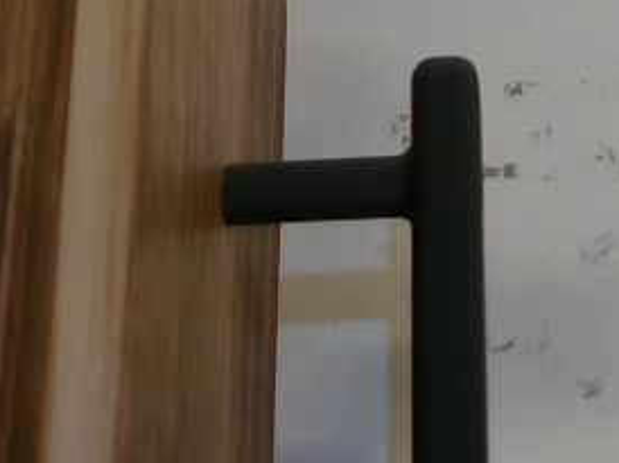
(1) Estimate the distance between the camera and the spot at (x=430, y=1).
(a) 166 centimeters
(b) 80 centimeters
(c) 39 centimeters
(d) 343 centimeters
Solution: (c) 39 centimeters
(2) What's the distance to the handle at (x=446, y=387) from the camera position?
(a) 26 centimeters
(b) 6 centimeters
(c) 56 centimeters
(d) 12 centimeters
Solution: (a) 26 centimeters
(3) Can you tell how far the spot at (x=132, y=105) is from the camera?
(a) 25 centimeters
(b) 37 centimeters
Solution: (a) 25 centimeters
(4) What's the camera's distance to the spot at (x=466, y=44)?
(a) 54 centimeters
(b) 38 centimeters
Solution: (b) 38 centimeters
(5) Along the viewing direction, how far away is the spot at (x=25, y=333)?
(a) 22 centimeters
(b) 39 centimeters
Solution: (a) 22 centimeters
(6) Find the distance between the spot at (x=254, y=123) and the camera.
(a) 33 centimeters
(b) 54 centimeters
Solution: (a) 33 centimeters
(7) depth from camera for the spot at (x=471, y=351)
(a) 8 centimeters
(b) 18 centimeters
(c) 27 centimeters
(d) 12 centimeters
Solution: (c) 27 centimeters
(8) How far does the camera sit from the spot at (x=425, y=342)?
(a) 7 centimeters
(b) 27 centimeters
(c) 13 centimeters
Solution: (b) 27 centimeters
